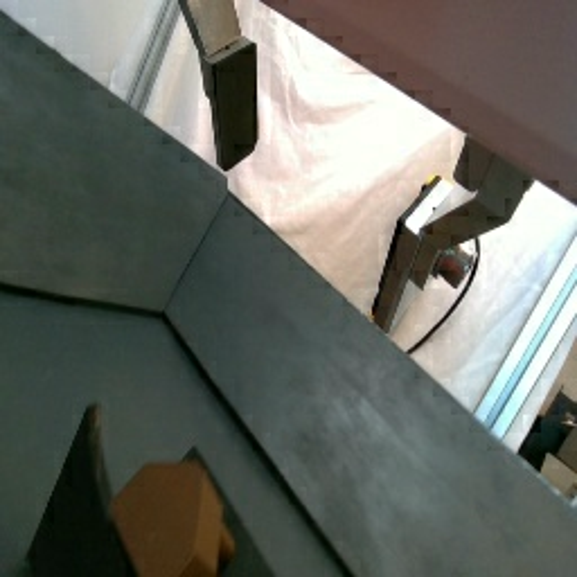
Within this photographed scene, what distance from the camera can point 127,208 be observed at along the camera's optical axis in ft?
1.453

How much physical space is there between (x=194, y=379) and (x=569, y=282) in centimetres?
46.9

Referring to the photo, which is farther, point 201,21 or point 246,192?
point 246,192

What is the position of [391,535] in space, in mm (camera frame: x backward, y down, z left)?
(-336, 176, -105)

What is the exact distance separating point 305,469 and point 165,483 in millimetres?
238

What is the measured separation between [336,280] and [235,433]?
0.886 feet

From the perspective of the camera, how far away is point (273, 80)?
705mm

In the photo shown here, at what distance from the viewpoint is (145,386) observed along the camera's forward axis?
0.354 meters

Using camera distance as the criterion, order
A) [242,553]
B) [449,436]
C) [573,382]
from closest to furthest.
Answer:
1. [242,553]
2. [449,436]
3. [573,382]

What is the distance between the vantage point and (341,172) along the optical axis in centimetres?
62.4

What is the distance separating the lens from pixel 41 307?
344mm

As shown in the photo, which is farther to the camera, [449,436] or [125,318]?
[125,318]

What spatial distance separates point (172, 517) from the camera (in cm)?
14.8

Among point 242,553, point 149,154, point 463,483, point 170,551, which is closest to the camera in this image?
point 170,551

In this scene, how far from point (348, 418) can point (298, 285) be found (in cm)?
16.7

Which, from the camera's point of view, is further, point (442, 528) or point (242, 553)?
point (442, 528)

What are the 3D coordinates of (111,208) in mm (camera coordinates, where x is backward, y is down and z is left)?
(-424, -75, 205)

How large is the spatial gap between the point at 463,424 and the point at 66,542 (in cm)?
38.9

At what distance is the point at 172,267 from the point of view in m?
0.498

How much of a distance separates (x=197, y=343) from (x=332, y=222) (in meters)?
0.287

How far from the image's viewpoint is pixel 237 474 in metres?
0.340

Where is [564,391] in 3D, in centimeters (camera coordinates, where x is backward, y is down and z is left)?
(-383.8, 82.6, -310.7)

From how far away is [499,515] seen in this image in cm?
34.9
